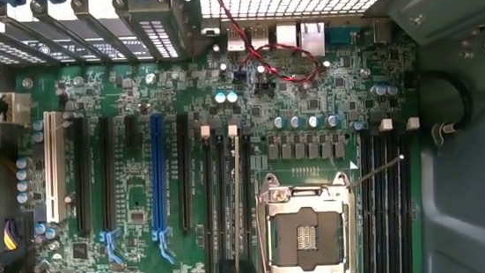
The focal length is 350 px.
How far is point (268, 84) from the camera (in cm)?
26.9
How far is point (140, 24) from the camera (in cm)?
18.6
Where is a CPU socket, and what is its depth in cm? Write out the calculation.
Location: (305, 234)
Edge pixels: (262, 237), (357, 236)
Size in pixels = sqrt((357 - 262)^2 + (237 - 236)^2) = 95 px
Actual size ≈ 7.6 cm
Distance from the camera = focal length * actual size / size in pixels = 350 * 7.6 / 95 = 28.0 cm
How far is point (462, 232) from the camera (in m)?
0.23
